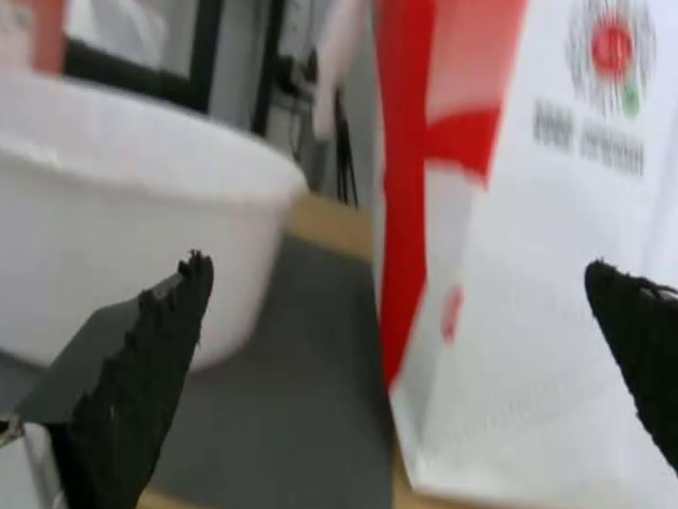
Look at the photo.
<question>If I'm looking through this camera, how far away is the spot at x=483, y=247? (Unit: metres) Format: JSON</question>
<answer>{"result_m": 0.225}</answer>
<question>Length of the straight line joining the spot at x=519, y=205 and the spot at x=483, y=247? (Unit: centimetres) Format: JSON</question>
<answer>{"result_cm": 2.3}</answer>
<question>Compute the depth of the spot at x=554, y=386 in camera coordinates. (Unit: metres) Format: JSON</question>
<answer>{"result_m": 0.234}</answer>
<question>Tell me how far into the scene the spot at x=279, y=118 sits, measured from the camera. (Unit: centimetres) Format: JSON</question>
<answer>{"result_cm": 179.4}</answer>
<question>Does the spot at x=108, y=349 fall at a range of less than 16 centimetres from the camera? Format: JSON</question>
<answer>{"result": true}</answer>
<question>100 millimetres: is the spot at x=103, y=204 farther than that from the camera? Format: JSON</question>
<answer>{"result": true}</answer>
